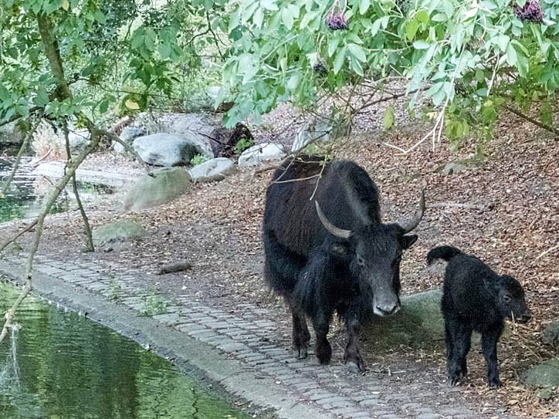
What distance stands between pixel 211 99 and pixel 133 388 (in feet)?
93.8

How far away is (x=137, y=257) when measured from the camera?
27145 mm

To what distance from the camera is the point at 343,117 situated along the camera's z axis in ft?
50.9

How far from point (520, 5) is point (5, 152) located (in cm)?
4719

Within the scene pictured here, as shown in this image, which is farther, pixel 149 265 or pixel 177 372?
pixel 149 265

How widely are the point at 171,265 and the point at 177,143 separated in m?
19.1

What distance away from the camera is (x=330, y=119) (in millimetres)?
16265

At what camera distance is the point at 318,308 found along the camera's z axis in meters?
17.4

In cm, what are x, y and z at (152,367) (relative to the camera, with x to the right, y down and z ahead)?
(-121, 150, 1850)

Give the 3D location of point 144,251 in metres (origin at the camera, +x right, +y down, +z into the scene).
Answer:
(-1.91, 0.60, 27.63)

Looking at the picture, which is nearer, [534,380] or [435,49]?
[435,49]

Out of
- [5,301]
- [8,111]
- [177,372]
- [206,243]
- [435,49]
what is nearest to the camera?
[435,49]

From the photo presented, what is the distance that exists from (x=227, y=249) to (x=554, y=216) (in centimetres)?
495

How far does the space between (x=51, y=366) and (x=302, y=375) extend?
272 cm

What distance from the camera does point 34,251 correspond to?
592 inches

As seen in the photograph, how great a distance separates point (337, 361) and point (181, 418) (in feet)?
7.88

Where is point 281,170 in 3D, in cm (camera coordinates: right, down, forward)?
(2, -39, 1947)

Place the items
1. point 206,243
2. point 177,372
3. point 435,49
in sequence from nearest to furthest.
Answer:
1. point 435,49
2. point 177,372
3. point 206,243

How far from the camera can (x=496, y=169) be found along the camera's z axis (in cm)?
2965

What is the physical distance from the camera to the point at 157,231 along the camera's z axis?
98.4 feet

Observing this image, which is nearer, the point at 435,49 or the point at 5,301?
the point at 435,49

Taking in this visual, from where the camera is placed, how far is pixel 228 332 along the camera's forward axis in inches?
785

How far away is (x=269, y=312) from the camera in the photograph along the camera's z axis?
21422mm
